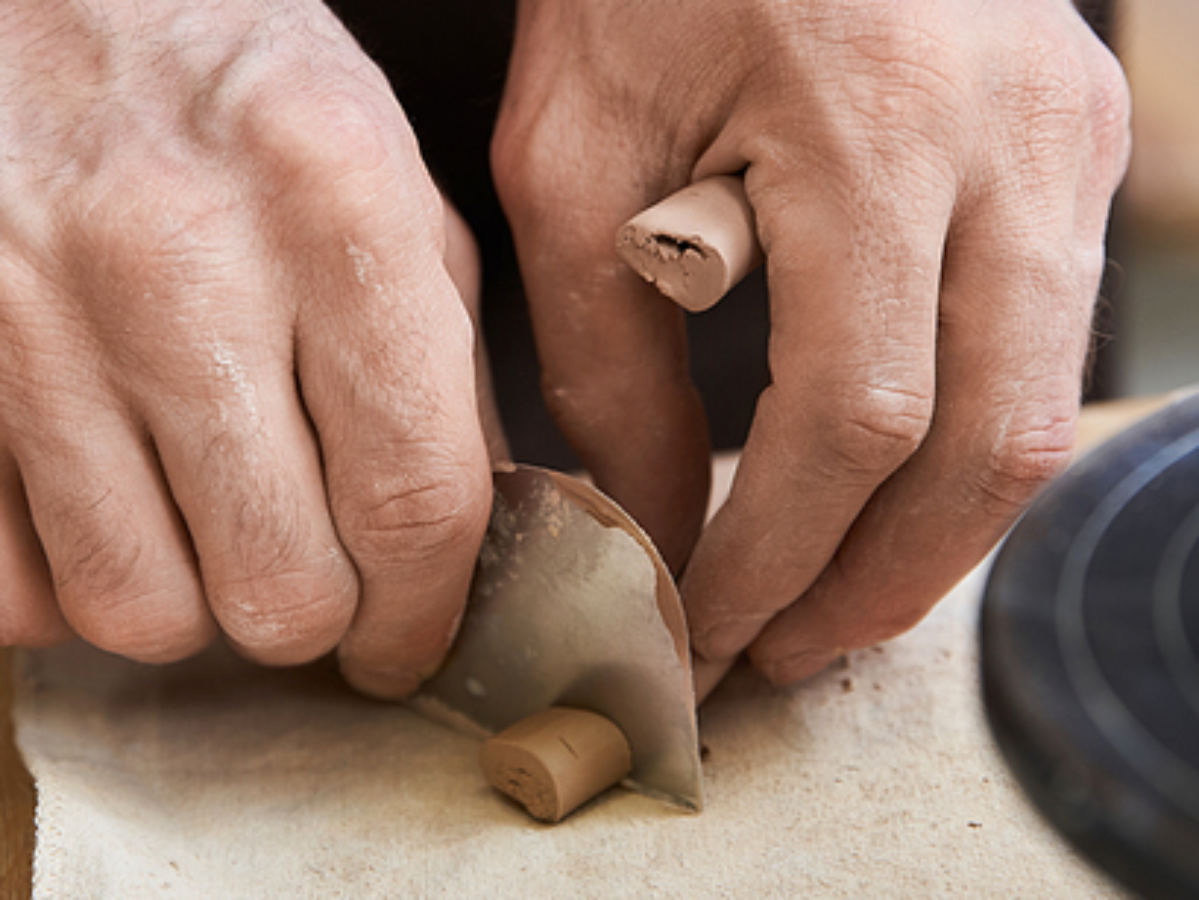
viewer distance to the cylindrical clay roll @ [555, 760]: 15.4 in.
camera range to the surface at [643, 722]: 15.6 in.
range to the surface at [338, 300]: 15.5 in.
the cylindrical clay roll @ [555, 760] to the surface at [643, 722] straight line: 0.7 in.
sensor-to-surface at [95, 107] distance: 15.7 in.
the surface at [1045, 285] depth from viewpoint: 15.7 in.
